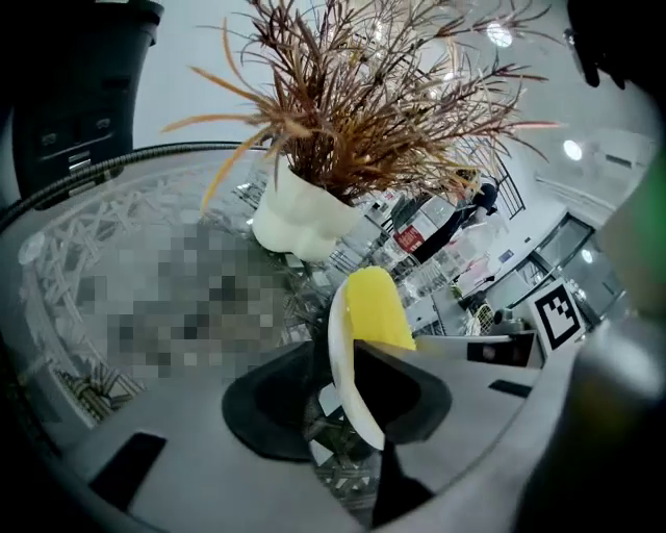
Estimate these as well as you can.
Operator: Estimate how far from the lens the white vase at pixel (298, 220) is. (Unit: cm) Use a full sentence.
Robot: The white vase at pixel (298, 220) sits 12.4 cm from the camera.
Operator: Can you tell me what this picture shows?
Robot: A wide-angle view from a gripper shows a yellow and white object between its black fingers, with a reddish-brown spiky plant in a white pot on a glass table behind it.
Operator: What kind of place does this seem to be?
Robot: It is a bright indoor room with white walls and ceiling lights.
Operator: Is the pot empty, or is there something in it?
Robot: Filled with a plant
